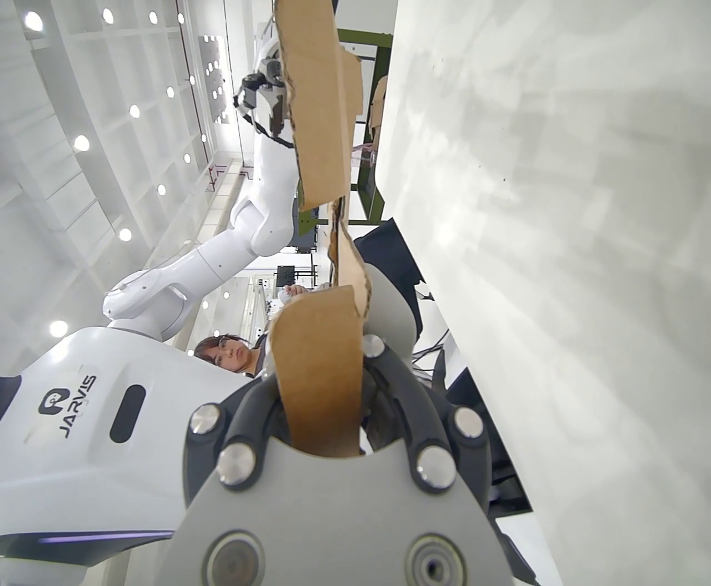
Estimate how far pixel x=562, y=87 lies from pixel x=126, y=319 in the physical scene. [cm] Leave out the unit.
64.6
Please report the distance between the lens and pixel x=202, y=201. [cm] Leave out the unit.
620.8
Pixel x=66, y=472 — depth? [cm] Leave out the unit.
24.8
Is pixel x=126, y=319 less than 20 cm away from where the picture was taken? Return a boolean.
False
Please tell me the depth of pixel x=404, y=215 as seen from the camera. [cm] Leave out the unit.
46.3
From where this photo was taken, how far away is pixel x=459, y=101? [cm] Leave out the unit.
27.7
